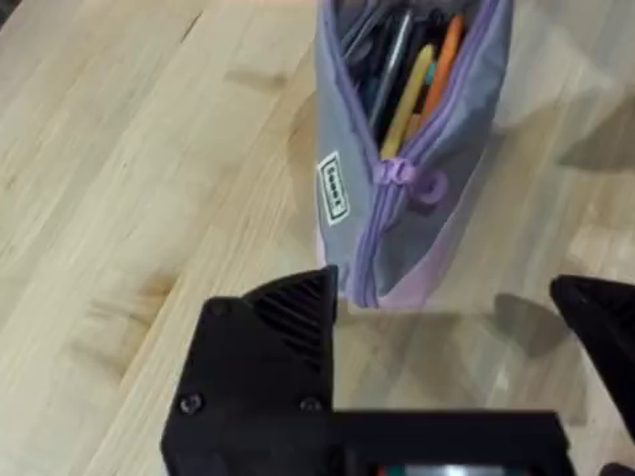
the depth at the pens at column 416, row 85, in centimeters? Format: JSON
Answer: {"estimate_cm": 31.7}
Of the point at column 159, row 303 and the bag at column 408, row 147, which one is farther from the camera? Format: JSON
Answer: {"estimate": "point at column 159, row 303"}
Say the depth of the point at column 269, row 156. I need it in centimeters. Format: JSON
Answer: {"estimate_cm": 34.6}
Find the depth of the point at column 595, row 303. I need it in centimeters. Format: JSON
Answer: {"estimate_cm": 17.9}
What is the depth separation between the point at column 442, row 333 and the point at column 106, row 134, the farther of the two, in centimeters? Format: JSON
Answer: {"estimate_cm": 5.6}
If you measured from the camera, how much farther would the point at column 17, row 110 be than the point at column 320, row 431, in centimeters? Format: JSON
Answer: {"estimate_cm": 26.1}
How far are the pens at column 416, row 85 and the bag at column 408, row 147 from each other, in centimeters? Format: JSON
Answer: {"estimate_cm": 10.1}
The point at column 269, row 156 to the point at column 159, row 303, how far, in centimeters? Format: JSON
Answer: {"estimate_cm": 12.5}
